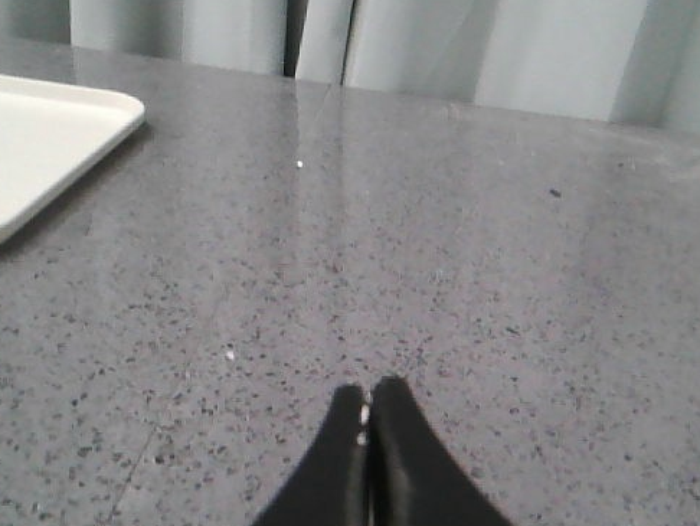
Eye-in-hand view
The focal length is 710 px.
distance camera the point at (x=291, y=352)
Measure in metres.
0.27m
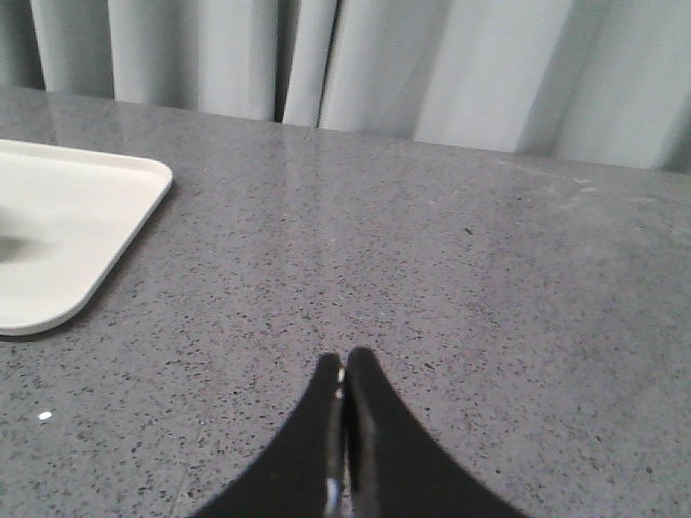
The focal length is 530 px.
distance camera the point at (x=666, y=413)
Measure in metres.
0.32m
